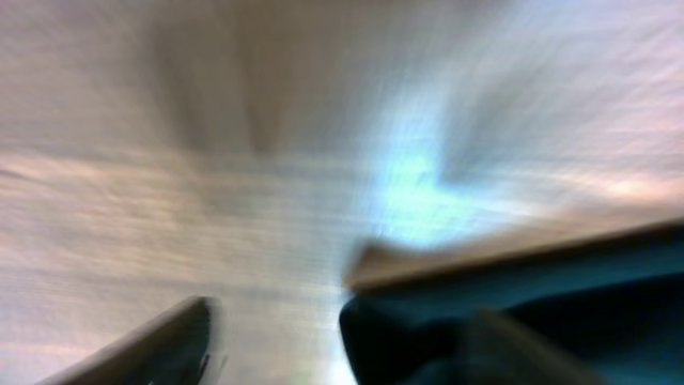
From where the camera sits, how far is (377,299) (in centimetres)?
14.9

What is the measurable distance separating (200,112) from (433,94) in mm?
67

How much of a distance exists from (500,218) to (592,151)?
0.107ft

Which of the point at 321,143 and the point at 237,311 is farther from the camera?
the point at 237,311

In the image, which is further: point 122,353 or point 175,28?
point 175,28

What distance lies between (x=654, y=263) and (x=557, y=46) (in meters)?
0.083

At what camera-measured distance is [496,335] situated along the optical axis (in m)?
0.081

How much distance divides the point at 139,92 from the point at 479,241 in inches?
4.67

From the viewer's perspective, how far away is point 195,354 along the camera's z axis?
0.087 meters

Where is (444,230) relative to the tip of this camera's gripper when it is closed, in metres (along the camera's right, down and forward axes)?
(0.036, -0.021, 0.025)

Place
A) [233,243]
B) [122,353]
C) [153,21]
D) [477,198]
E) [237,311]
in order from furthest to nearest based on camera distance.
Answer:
[237,311]
[233,243]
[477,198]
[153,21]
[122,353]

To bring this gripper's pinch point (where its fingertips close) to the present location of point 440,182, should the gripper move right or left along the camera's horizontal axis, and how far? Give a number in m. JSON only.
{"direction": "right", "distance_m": 0.031}

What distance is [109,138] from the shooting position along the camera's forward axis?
11.3 centimetres

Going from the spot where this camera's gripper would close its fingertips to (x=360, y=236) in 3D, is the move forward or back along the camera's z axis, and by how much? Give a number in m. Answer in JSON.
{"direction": "forward", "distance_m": 0.033}

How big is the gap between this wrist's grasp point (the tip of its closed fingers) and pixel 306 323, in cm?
8.7

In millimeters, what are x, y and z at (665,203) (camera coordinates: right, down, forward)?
(96, 3, 103)

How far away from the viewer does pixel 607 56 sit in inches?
3.10

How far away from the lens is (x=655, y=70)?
3.13 inches

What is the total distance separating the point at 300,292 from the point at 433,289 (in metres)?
0.058

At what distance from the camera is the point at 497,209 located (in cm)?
11.2

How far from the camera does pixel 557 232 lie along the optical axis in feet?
0.377

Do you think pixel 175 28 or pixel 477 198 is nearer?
pixel 175 28

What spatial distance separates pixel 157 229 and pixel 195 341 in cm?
6.9

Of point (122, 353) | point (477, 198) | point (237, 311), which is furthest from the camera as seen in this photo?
point (237, 311)

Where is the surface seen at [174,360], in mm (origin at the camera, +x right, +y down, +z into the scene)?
(-38, 38, 78)

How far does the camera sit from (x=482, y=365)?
89mm

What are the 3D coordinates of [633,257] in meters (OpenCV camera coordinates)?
(0.096, 0.021, 0.113)
